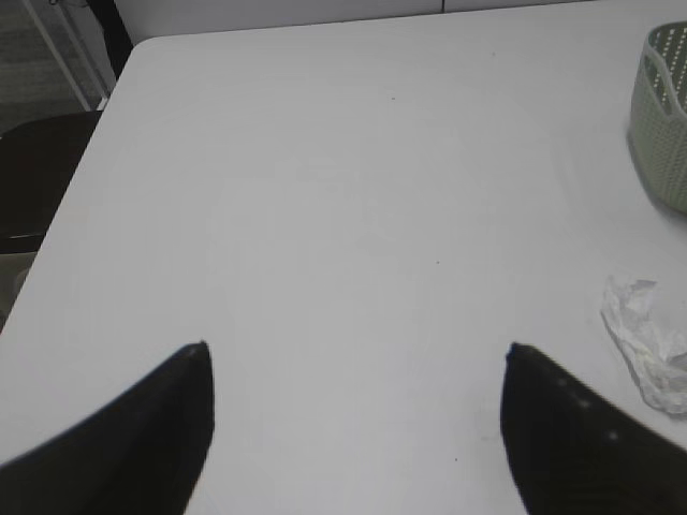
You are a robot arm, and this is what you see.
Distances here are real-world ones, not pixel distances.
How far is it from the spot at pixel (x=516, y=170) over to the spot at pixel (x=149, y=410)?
~17.1 inches
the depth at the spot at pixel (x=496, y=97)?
~21.3 inches
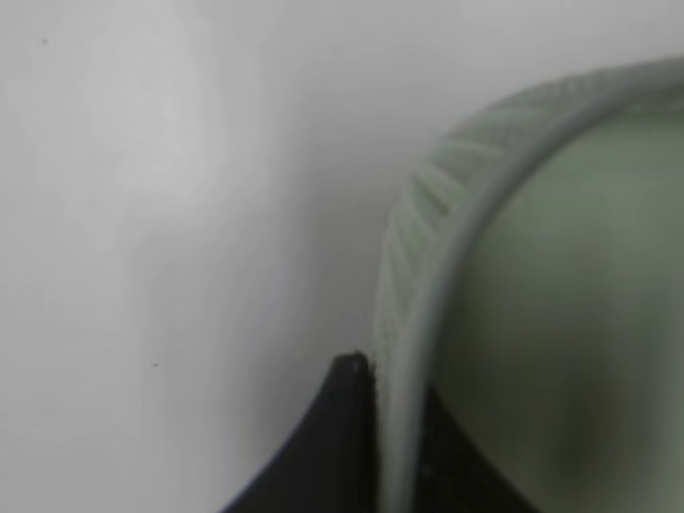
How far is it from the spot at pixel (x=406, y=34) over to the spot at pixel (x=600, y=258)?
~4.1 inches
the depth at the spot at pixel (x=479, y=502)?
~3.0 inches
